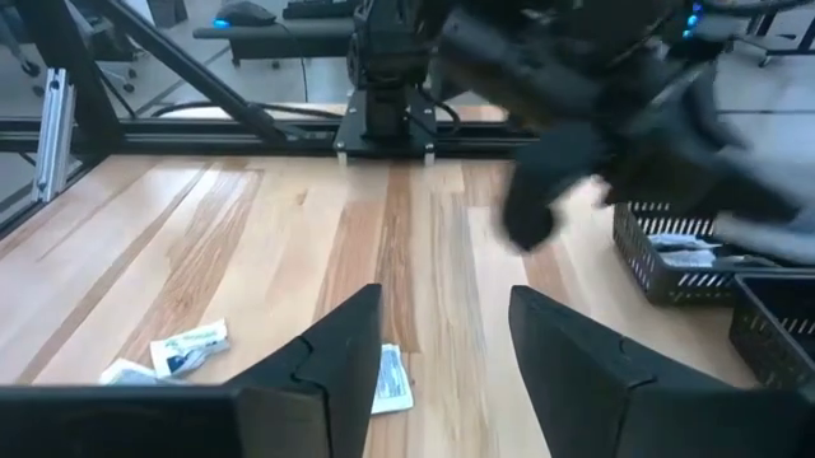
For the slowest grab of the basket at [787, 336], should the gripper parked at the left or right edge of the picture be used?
Left
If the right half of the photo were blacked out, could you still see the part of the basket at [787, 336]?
No
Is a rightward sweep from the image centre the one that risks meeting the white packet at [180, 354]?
No
